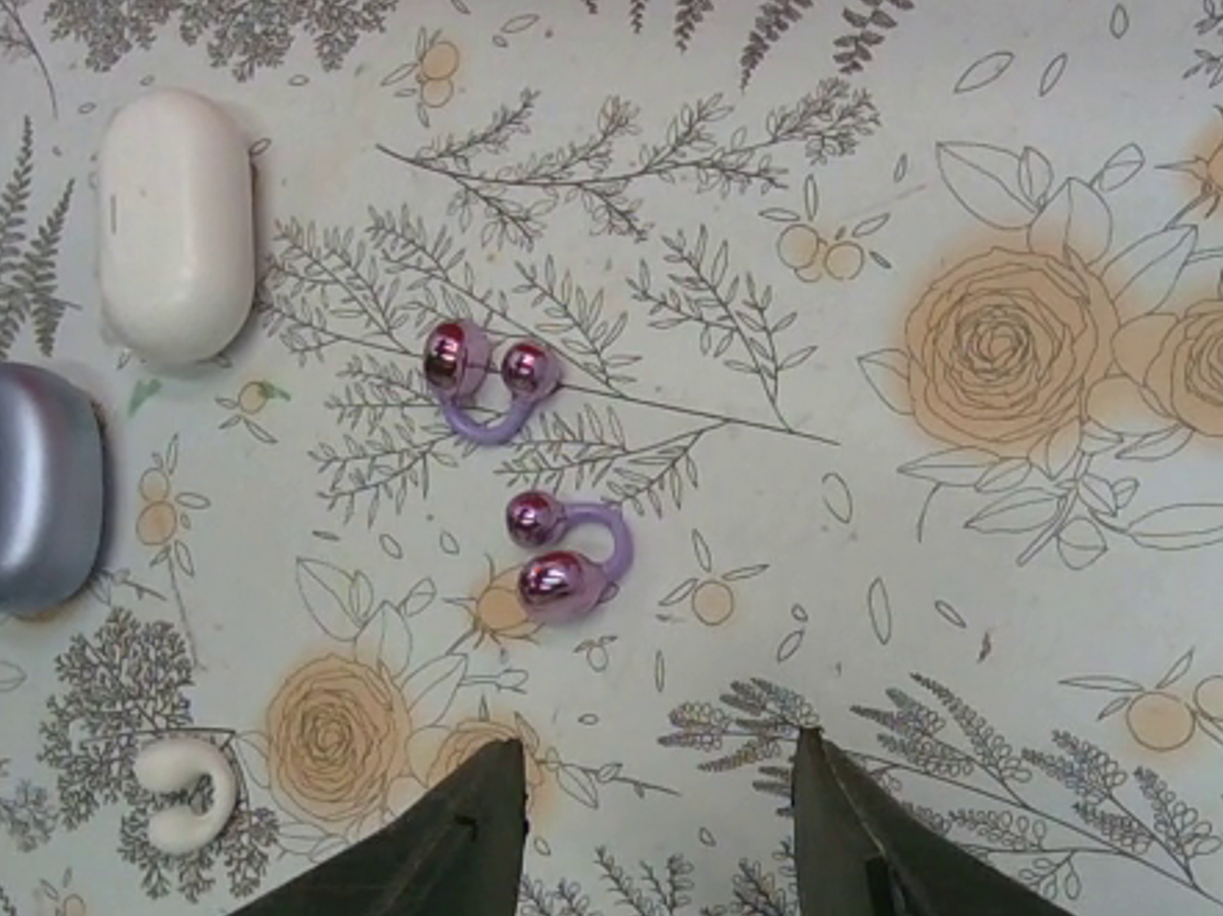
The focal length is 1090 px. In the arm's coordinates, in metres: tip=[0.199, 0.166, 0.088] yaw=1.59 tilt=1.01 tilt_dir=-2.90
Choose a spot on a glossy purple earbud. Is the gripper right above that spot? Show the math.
Glossy purple earbud: at (565, 585)
Where the gripper would land: (789, 754)
Gap right in the picture ≈ -0.043 m
Gap up in the picture ≈ 0.035 m
Picture right, in the arm's axes = (cos(yaw), sin(yaw)) = (cos(1.59), sin(1.59)) = (-0.019, 1.000)
Picture up, in the arm's axes = (-sin(yaw), cos(yaw)) = (-1.000, -0.019)
Move = gap right × picture right + gap up × picture up = -0.043 × (-0.019, 1.000) + 0.035 × (-1.000, -0.019) = (-0.034, -0.044) m
Target = tip + move = (0.199, 0.166) + (-0.034, -0.044) = (0.165, 0.122) m
Distance to move = √((-0.034)² + (-0.044)²) = 0.056 m
Lined up (within 0.02 m)? 0.056 ≥ 0.02, so no
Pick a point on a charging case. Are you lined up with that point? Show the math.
Charging case: at (178, 184)
Where the gripper would land: (789, 754)
Gap right in the picture ≈ -0.140 m
Gap up in the picture ≈ 0.133 m
Picture right, in the arm's axes = (cos(yaw), sin(yaw)) = (cos(1.59), sin(1.59)) = (-0.019, 1.000)
Picture up, in the arm's axes = (-sin(yaw), cos(yaw)) = (-1.000, -0.019)
Move = gap right × picture right + gap up × picture up = -0.140 × (-0.019, 1.000) + 0.133 × (-1.000, -0.019) = (-0.130, -0.143) m
Target = tip + move = (0.199, 0.166) + (-0.130, -0.143) = (0.069, 0.023) m
Distance to move = √((-0.130)² + (-0.143)²) = 0.193 m
Lined up (within 0.02 m)? 0.193 ≥ 0.02, so no
